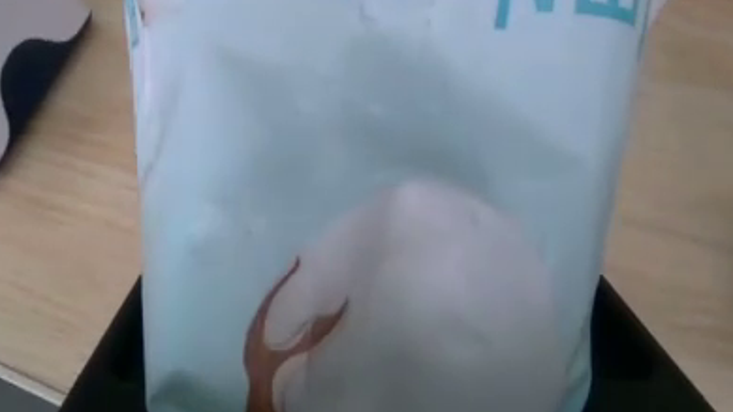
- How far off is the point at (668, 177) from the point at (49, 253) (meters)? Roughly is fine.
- 0.27 meters
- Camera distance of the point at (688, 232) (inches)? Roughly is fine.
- 10 inches
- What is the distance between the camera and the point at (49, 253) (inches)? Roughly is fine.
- 11 inches
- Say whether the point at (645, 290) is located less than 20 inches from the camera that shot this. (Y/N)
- Y
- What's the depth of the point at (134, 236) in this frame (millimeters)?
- 270 millimeters
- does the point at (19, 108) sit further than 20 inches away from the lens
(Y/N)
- N
